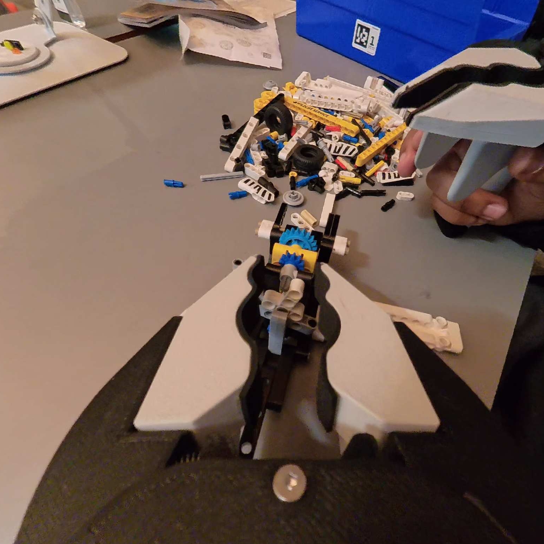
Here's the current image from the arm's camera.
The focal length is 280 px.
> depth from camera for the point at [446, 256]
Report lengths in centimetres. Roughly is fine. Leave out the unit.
23
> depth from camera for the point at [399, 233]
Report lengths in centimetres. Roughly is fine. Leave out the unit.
24
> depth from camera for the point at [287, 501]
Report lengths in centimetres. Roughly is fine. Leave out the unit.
5
